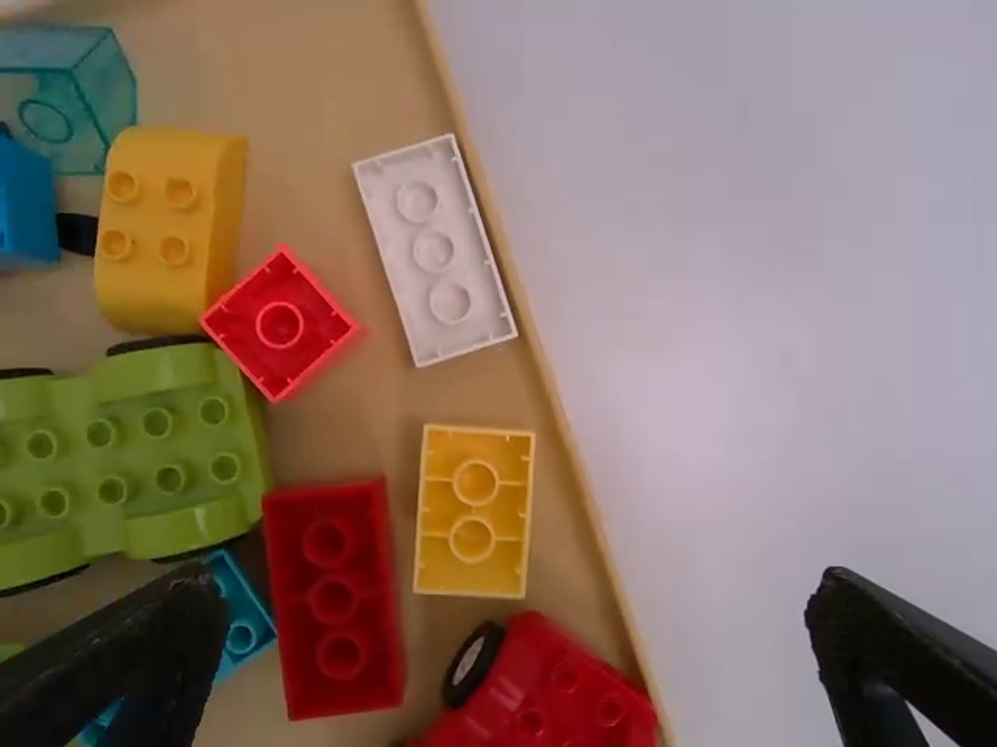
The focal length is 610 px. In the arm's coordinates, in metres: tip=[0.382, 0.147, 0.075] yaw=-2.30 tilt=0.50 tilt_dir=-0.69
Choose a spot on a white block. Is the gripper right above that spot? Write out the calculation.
White block: pixel (433, 251)
Where the gripper would land: (520, 511)
Error right in the image ≈ -0.026 m
Error up in the image ≈ 0.077 m
Image right, in the arm's axes = (cos(yaw), sin(yaw)) = (cos(-2.30), sin(-2.30)) = (-0.666, -0.746)
Image up, in the arm's axes = (-sin(yaw), cos(yaw)) = (0.746, -0.666)
Move = error right × image right + error up × image up = -0.026 × (-0.666, -0.746) + 0.077 × (0.746, -0.666) = (0.075, -0.032) m
New position = tip + move = (0.382, 0.147) + (0.075, -0.032) = (0.457, 0.115) m
Distance to move = √(0.075² + (-0.032)²) = 0.082 m
Lined up (within 0.02 m)? 0.082 ≥ 0.02, so no
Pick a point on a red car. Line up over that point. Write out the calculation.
Red car: pixel (549, 694)
Where the gripper would land: (520, 511)
Error right in the image ≈ 0.008 m
Error up in the image ≈ -0.051 m
Image right, in the arm's axes = (cos(yaw), sin(yaw)) = (cos(-2.30), sin(-2.30)) = (-0.666, -0.746)
Image up, in the arm's axes = (-sin(yaw), cos(yaw)) = (0.746, -0.666)
Move = error right × image right + error up × image up = 0.008 × (-0.666, -0.746) + (-0.051) × (0.746, -0.666) = (-0.043, 0.028) m
New position = tip + move = (0.382, 0.147) + (-0.043, 0.028) = (0.339, 0.175) m
Distance to move = √((-0.043)² + 0.028²) = 0.051 m
Lined up to begin with (within 0.02 m)? 0.051 ≥ 0.02, so no
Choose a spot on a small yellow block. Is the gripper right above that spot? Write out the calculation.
Small yellow block: pixel (475, 511)
Where the gripper would land: (520, 511)
Error right in the image ≈ -0.012 m
Error up in the image ≈ 0.000 m
Image right, in the arm's axes = (cos(yaw), sin(yaw)) = (cos(-2.30), sin(-2.30)) = (-0.666, -0.746)
Image up, in the arm's axes = (-sin(yaw), cos(yaw)) = (0.746, -0.666)
Move = error right × image right + error up × image up = -0.012 × (-0.666, -0.746) + 0.000 × (0.746, -0.666) = (0.008, 0.009) m
New position = tip + move = (0.382, 0.147) + (0.008, 0.009) = (0.390, 0.156) m
Distance to move = √(0.008² + 0.009²) = 0.012 m
Lined up (within 0.02 m)? 0.012 < 0.02, so yes
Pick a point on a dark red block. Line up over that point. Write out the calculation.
Dark red block: pixel (335, 595)
Where the gripper would land: (520, 511)
Error right in the image ≈ -0.052 m
Error up in the image ≈ -0.024 m
Image right, in the arm's axes = (cos(yaw), sin(yaw)) = (cos(-2.30), sin(-2.30)) = (-0.666, -0.746)
Image up, in the arm's axes = (-sin(yaw), cos(yaw)) = (0.746, -0.666)
Move = error right × image right + error up × image up = -0.052 × (-0.666, -0.746) + (-0.024) × (0.746, -0.666) = (0.017, 0.055) m
New position = tip + move = (0.382, 0.147) + (0.017, 0.055) = (0.399, 0.202) m
Distance to move = √(0.017² + 0.055²) = 0.058 m
Lined up to begin with (within 0.02 m)? 0.058 ≥ 0.02, so no
